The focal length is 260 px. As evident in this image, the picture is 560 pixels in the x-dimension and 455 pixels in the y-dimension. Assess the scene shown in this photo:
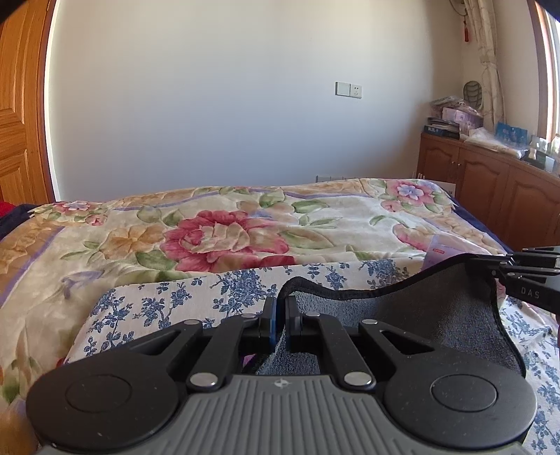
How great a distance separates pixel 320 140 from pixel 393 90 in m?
0.625

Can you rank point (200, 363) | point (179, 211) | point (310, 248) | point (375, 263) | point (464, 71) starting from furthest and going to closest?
point (464, 71) → point (179, 211) → point (310, 248) → point (375, 263) → point (200, 363)

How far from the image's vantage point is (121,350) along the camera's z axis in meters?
0.065

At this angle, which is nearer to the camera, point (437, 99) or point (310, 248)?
point (310, 248)

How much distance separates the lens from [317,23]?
1.112m

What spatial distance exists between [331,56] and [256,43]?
0.444 metres

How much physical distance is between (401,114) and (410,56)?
1.476 ft

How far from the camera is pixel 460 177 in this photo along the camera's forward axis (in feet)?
4.067

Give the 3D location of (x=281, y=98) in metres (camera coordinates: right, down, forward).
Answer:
(-0.006, -0.813, 1.312)

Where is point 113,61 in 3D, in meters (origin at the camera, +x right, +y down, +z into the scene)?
(-0.976, -1.044, 0.979)

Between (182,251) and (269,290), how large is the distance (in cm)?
22.0

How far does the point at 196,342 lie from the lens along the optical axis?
8.3 cm

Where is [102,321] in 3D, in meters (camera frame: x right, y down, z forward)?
(-0.238, 0.104, 0.272)

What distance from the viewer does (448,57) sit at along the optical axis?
125.4 centimetres

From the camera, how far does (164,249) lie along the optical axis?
0.484 meters

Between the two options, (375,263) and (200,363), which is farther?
(375,263)

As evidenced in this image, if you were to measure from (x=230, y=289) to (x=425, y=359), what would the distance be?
1.042ft

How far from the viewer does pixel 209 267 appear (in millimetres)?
443

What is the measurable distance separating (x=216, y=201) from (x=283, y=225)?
0.702ft

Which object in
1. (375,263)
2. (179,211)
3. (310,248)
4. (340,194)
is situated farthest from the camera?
(340,194)

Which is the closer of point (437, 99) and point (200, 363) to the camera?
point (200, 363)

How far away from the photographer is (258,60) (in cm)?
118.6

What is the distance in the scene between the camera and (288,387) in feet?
0.188
